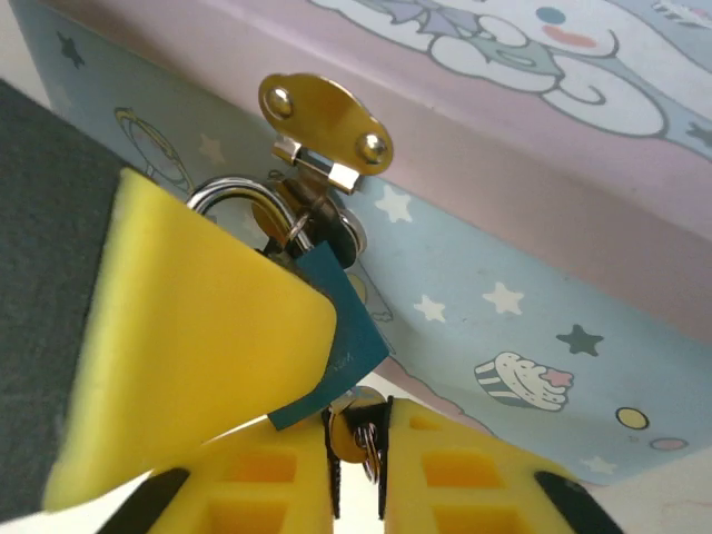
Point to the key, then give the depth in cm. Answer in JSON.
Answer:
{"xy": [356, 445], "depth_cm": 8.7}

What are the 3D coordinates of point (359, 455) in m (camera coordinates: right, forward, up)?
(0.001, 0.087, -0.038)

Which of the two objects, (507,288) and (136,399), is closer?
(136,399)

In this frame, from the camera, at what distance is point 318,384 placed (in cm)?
8.0

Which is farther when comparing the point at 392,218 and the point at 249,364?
the point at 392,218

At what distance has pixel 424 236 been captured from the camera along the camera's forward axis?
7.8 cm

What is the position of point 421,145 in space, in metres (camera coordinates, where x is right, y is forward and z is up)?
(0.010, 0.064, 0.018)

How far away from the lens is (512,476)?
0.063m

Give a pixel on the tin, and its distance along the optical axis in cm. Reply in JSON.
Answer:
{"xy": [501, 278], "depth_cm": 7.7}

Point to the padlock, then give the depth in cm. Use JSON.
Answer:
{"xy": [345, 334], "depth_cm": 7.9}

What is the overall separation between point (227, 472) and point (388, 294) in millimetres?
46

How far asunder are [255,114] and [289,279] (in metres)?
0.033

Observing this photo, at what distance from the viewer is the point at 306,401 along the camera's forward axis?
7.7 centimetres

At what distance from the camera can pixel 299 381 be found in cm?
7.0

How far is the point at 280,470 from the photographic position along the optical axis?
7.2 cm

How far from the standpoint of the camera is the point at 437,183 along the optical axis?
6.8 cm

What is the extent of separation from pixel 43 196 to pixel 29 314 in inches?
0.40

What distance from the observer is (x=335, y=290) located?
8.1cm
